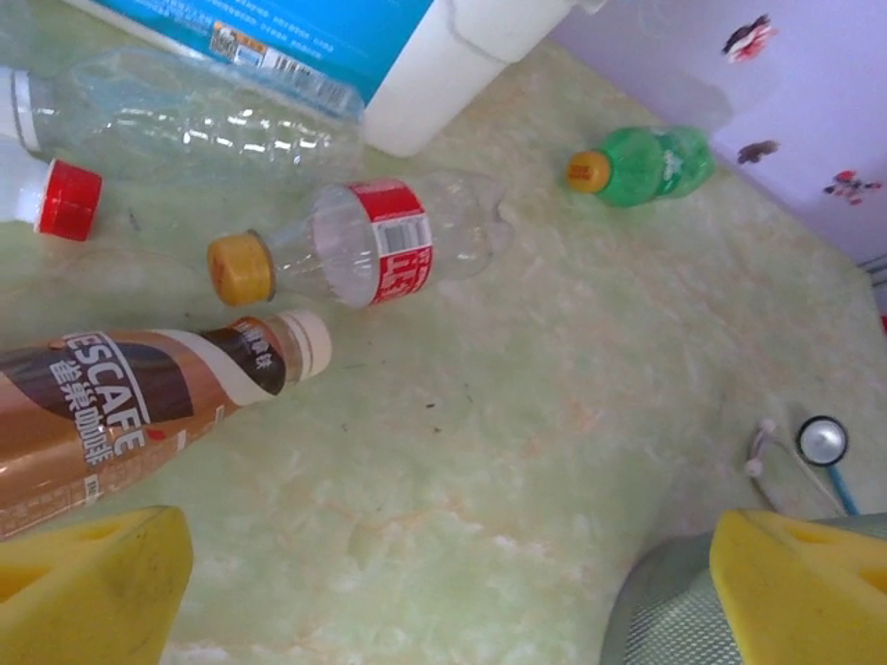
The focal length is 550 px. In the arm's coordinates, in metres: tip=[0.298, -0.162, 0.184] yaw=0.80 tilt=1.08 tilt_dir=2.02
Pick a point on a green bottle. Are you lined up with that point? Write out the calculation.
Green bottle: at (642, 165)
Where the gripper would land, going straight down: (228, 553)
Error right in the picture ≈ 0.235 m
Error up in the picture ≈ 0.281 m
Picture right, in the arm's axes = (cos(yaw), sin(yaw)) = (cos(0.80), sin(0.80)) = (0.697, 0.717)
Picture up, in the arm's axes = (-sin(yaw), cos(yaw)) = (-0.717, 0.697)
Move = error right · picture right + error up · picture up = 0.235 · (0.697, 0.717) + 0.281 · (-0.717, 0.697) = (-0.038, 0.364) m
New position = tip + move = (0.298, -0.162) + (-0.038, 0.364) = (0.260, 0.202) m
Distance to move = √((-0.038)² + 0.364²) = 0.366 m
Lined up (within 0.02 m)? 0.366 ≥ 0.02, so no
